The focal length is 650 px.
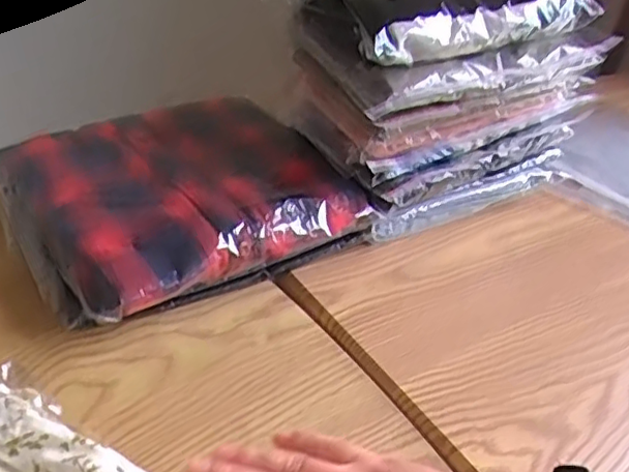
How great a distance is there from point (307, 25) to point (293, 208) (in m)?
0.183

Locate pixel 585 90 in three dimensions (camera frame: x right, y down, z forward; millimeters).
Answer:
(289, -156, 680)

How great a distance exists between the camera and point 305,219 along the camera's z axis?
570 mm

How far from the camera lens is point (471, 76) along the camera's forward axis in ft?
1.900

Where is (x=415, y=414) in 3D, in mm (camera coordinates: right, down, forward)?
(75, 132, 479)

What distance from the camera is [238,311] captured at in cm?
55.8

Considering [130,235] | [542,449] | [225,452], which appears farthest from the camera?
[130,235]

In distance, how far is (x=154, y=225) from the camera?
0.531m

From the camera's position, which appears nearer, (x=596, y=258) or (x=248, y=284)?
(x=248, y=284)

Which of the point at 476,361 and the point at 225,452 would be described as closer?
the point at 225,452

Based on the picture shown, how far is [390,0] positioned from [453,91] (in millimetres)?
95

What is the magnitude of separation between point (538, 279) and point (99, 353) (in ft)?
1.312

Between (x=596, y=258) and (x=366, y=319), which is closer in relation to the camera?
(x=366, y=319)

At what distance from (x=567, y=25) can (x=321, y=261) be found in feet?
1.113

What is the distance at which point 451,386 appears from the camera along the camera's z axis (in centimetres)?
50.2

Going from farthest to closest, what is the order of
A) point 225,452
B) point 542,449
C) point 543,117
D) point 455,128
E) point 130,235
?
point 543,117
point 455,128
point 130,235
point 542,449
point 225,452

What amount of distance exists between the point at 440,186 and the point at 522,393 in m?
0.227

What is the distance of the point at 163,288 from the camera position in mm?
495

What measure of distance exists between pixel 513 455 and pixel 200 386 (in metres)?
0.230

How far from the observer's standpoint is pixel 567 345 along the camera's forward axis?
21.32 inches

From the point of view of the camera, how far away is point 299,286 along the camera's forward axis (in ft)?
1.926

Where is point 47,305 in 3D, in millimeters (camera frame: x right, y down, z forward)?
(-211, 55, 525)

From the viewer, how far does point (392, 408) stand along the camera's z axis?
487 mm
